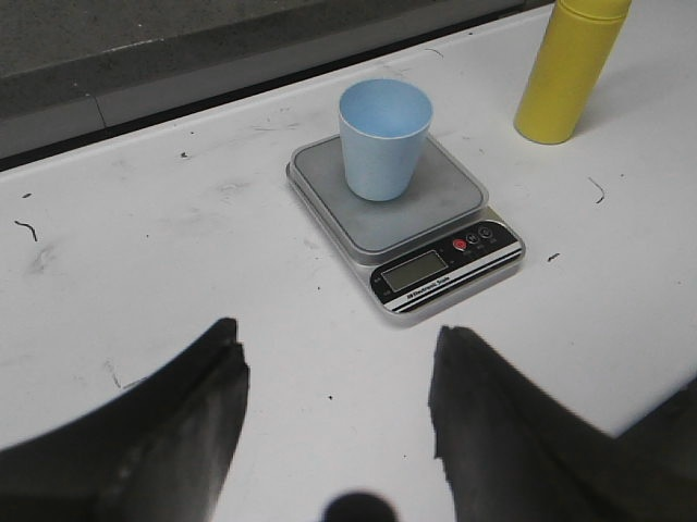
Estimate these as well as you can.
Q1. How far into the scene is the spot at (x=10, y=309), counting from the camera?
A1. approximately 428mm

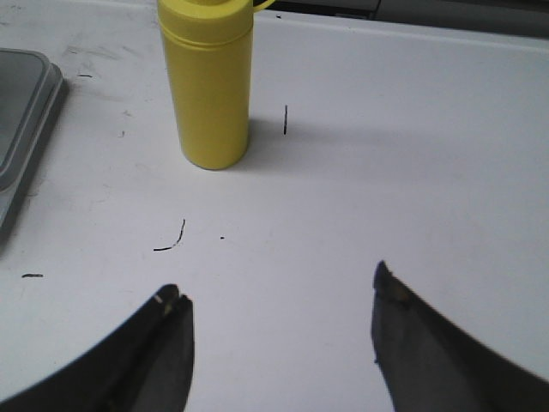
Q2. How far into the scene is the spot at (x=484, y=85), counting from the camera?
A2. approximately 482mm

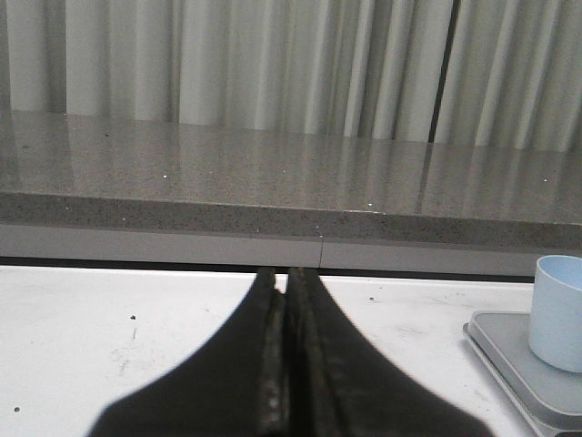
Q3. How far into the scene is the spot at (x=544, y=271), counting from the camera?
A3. approximately 391mm

